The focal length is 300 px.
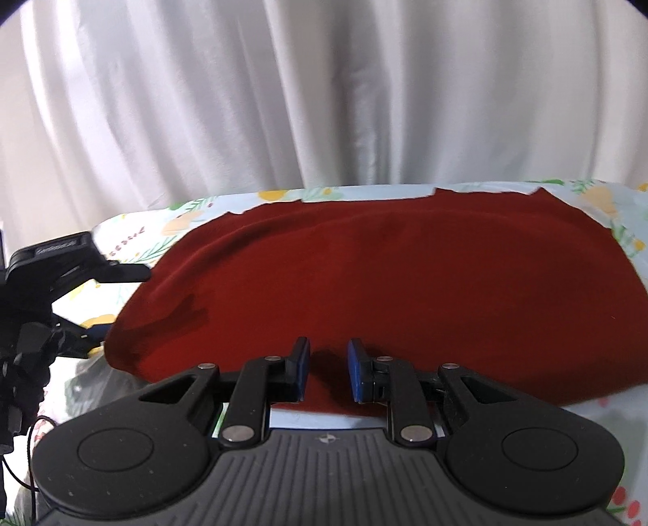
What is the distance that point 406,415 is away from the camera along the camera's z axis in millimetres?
63

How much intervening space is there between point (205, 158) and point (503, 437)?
0.52 m

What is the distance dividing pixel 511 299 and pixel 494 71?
0.32 m

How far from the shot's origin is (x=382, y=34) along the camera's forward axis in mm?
291

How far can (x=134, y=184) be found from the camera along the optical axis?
1.671 ft

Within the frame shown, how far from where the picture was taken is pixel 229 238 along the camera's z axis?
26.4 centimetres

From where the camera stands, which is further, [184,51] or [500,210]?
[184,51]

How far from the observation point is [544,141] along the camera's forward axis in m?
0.32

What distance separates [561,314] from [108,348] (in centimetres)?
32.2

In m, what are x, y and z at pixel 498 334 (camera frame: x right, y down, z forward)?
(0.096, 0.033, 0.149)

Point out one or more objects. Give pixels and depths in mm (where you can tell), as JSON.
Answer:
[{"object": "thin black cable", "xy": [28, 448]}, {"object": "white pleated curtain", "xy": [284, 100]}, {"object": "floral tablecloth", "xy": [129, 238], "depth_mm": 457}, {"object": "dark red garment", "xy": [385, 290], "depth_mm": 192}]

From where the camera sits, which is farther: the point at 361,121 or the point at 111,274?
the point at 361,121

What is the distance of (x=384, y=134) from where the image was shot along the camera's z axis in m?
0.39

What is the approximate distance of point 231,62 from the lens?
13.32 inches

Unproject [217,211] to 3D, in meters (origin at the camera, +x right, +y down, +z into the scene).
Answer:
(-0.169, -0.098, 0.428)

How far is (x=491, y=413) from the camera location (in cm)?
5.9

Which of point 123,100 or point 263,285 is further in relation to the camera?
point 123,100

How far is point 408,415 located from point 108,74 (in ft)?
2.14
